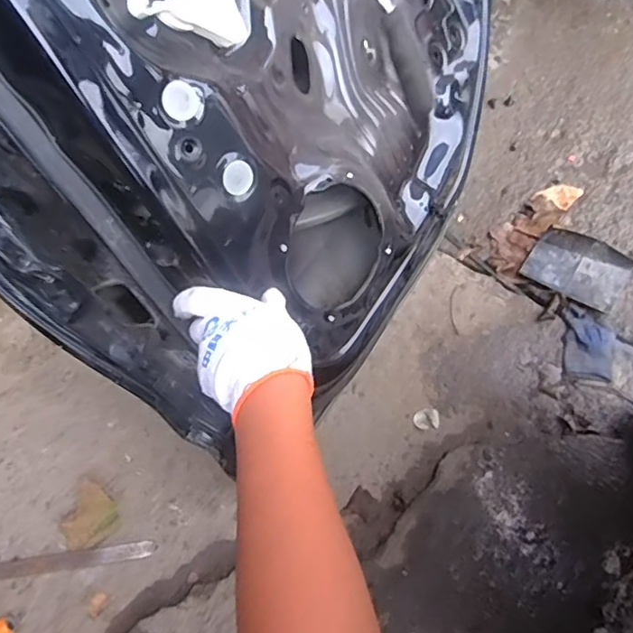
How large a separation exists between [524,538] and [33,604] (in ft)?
1.912

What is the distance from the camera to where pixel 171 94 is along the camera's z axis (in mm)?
455

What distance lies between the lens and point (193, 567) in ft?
2.223

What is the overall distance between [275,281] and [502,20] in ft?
2.939

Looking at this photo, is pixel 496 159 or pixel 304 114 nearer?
pixel 304 114

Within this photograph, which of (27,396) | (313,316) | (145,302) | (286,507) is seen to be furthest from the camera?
(27,396)

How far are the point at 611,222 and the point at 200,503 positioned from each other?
29.84 inches

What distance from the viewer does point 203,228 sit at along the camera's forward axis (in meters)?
0.489

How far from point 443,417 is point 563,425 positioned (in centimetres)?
15.7

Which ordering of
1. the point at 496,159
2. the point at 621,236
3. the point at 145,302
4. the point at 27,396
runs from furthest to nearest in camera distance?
the point at 496,159 → the point at 621,236 → the point at 27,396 → the point at 145,302

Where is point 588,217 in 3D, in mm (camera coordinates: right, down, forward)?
(441, -161, 901)

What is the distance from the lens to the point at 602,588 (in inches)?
25.41

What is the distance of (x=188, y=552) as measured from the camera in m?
0.689

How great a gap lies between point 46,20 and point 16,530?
57.9 cm

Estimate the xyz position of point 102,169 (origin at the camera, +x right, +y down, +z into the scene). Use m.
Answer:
(-0.177, -0.122, 0.462)

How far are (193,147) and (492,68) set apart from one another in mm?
811

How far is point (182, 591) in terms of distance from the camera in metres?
0.660

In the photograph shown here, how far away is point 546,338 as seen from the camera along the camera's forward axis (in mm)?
819

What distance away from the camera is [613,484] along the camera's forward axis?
0.702m

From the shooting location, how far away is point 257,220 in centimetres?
52.5

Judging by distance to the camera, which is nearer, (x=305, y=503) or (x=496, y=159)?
(x=305, y=503)

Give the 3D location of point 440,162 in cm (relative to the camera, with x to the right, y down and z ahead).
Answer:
(16.4, -20.4, 73.6)

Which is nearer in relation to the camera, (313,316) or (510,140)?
(313,316)
